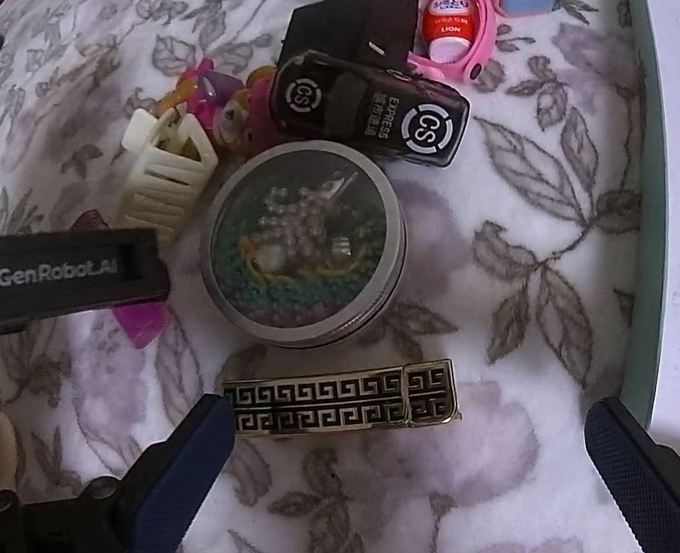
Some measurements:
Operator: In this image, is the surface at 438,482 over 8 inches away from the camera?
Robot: No.
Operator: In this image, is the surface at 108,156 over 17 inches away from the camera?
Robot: No.
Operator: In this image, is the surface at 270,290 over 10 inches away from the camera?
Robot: No.
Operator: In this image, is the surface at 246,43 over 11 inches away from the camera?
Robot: No.
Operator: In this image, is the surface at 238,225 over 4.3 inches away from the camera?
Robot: Yes.
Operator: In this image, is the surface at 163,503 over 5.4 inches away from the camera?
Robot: No.
